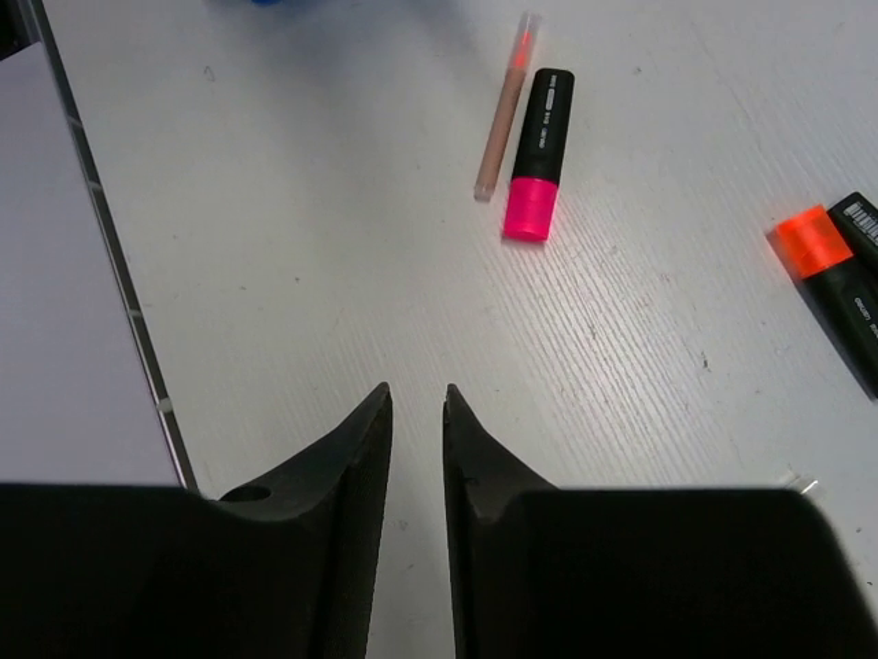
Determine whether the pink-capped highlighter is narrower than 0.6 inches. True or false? False.
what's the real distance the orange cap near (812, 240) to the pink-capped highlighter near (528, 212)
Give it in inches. Around 5.9 inches.
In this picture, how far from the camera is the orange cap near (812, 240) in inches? Around 11.0 inches.
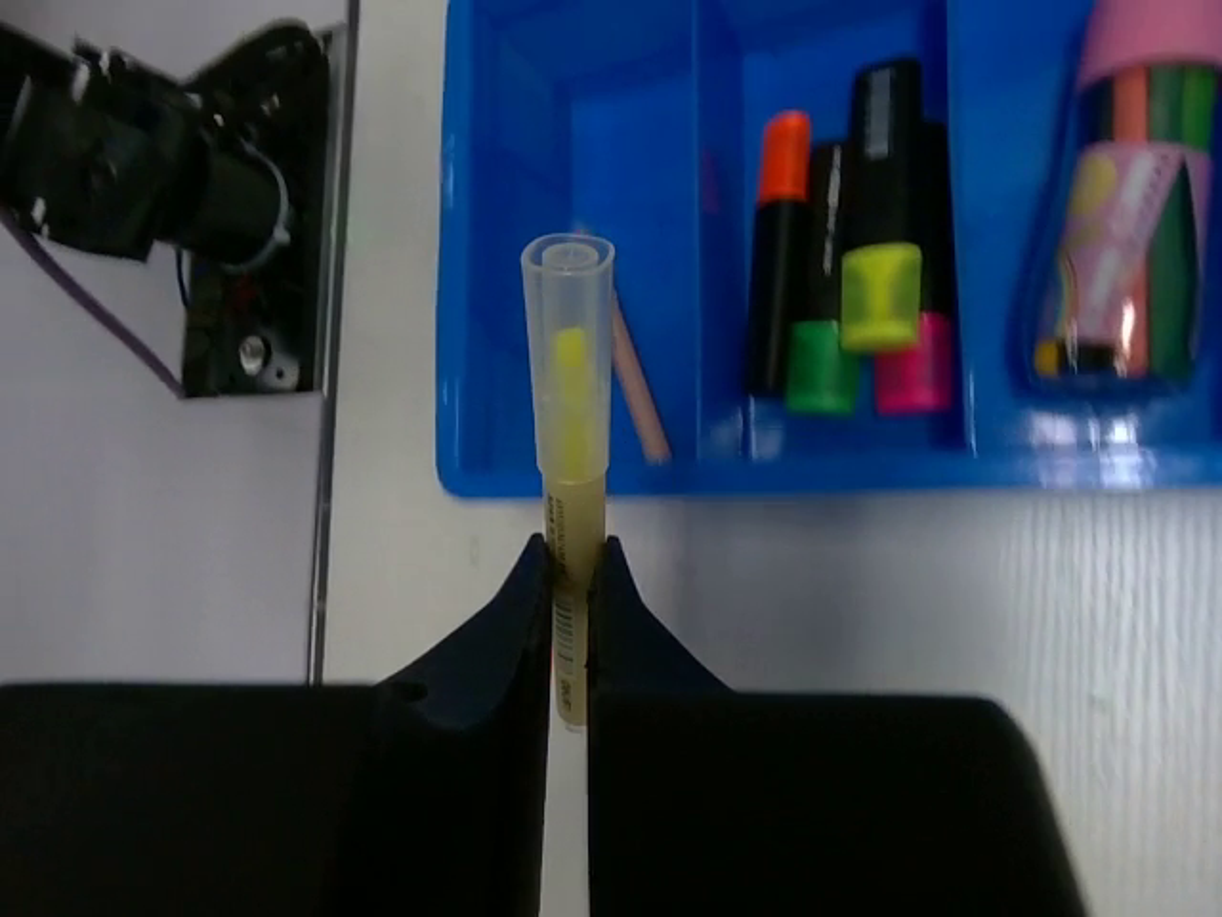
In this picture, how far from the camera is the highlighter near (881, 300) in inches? Around 10.0 inches.
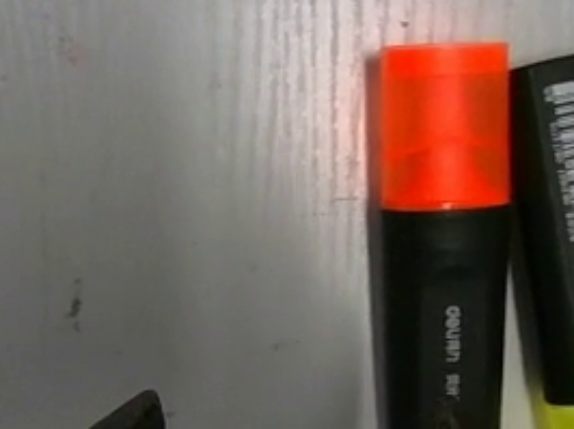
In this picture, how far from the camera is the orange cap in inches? Around 6.5 inches.
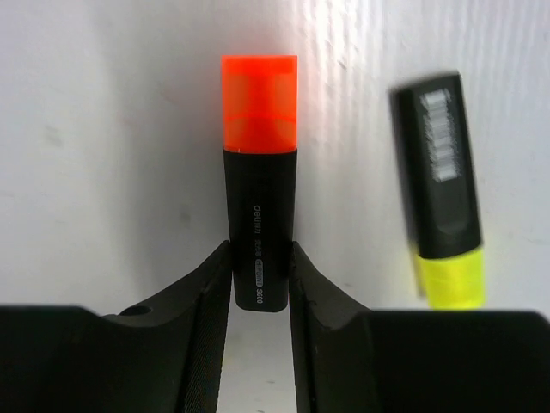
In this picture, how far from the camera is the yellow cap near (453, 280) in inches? Around 5.9 inches.
